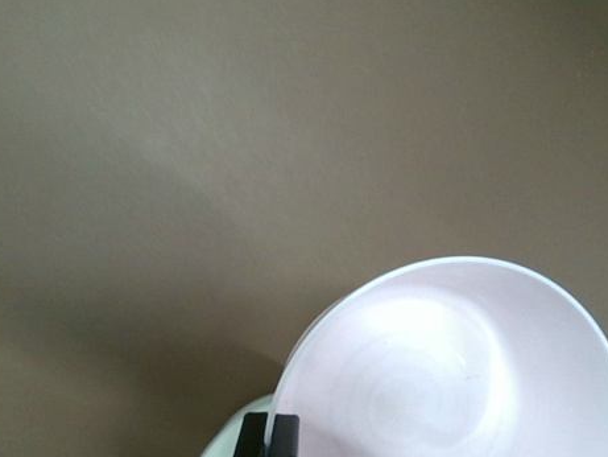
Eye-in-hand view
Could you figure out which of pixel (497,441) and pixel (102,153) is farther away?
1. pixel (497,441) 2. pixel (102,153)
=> 2
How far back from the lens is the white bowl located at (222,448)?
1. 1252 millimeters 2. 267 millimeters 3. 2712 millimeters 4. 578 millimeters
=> 2
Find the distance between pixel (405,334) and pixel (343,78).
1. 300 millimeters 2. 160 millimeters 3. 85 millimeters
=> 2
